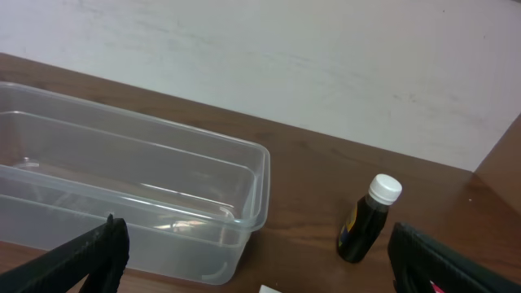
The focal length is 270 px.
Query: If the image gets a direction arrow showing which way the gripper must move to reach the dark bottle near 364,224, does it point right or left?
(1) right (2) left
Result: 1
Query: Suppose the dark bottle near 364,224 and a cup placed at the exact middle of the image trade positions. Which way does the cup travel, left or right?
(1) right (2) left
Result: 1
